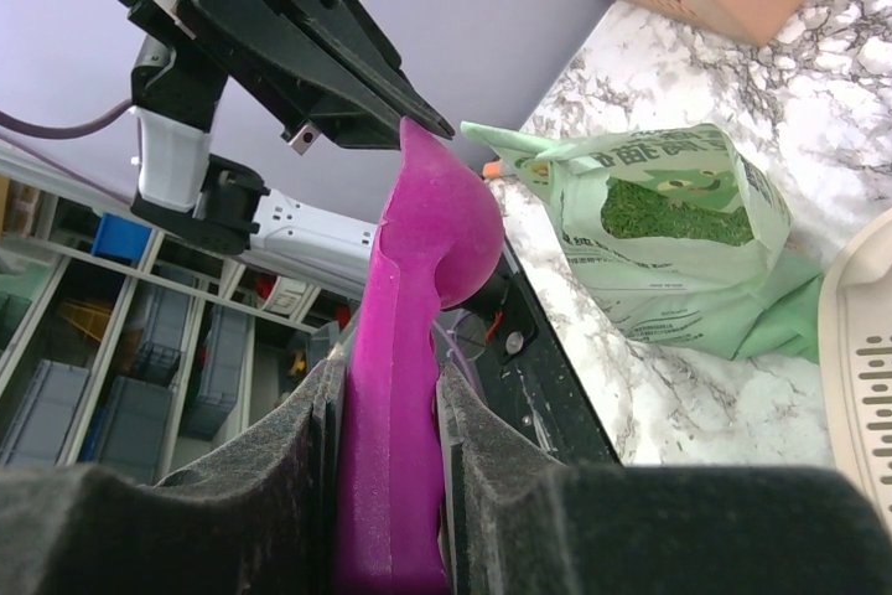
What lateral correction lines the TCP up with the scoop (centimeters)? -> right 1.3 cm
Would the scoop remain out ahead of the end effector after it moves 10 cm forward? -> no
